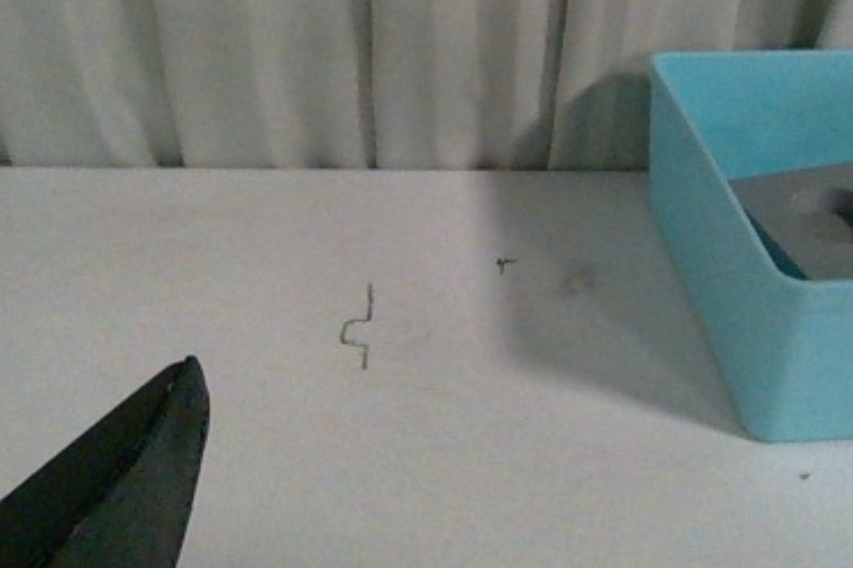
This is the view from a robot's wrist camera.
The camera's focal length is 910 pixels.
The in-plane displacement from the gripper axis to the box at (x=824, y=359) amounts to 14.6 centimetres right and 20.1 centimetres down.
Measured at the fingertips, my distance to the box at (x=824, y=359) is 33.9 centimetres.
